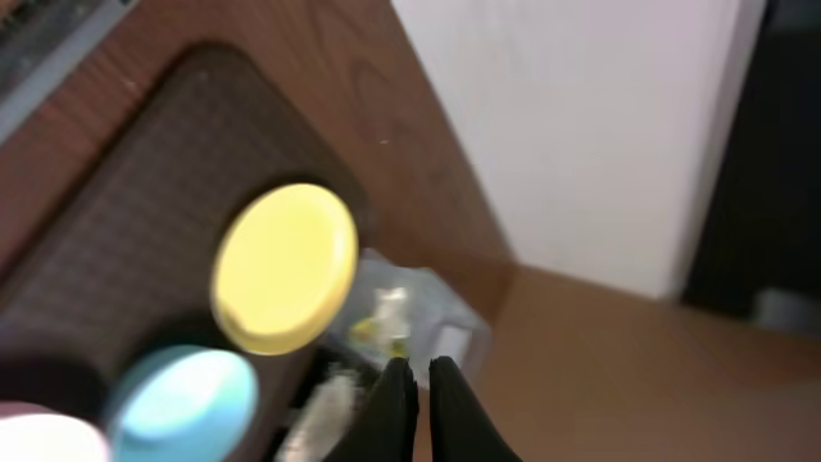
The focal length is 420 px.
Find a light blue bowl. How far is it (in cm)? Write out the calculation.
Location: (184, 402)
Edge pixels: (110, 403), (255, 403)
Size in pixels = 255 - 110 = 145 px
True size: about 12.5 cm
Distance = focal length * true size / size in pixels = 420 * 12.5 / 145 = 36.2 cm
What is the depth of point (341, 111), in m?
0.49
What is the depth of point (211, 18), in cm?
34.4
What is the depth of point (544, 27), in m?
0.46
